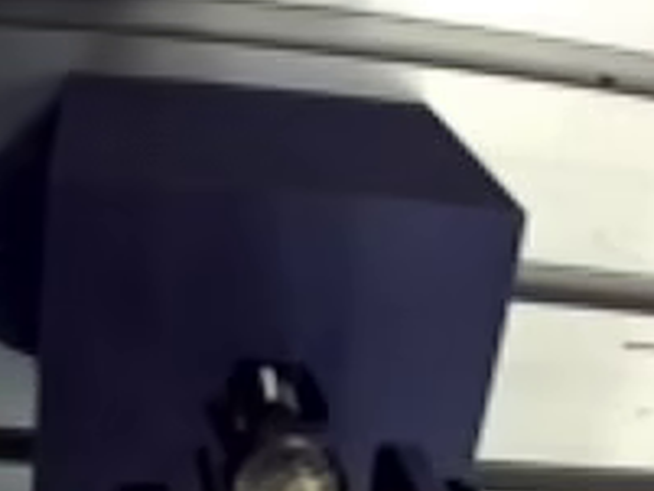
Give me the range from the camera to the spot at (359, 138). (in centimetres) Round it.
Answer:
23
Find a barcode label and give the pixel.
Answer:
Not in this picture.
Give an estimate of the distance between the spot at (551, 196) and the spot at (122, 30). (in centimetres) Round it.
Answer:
10
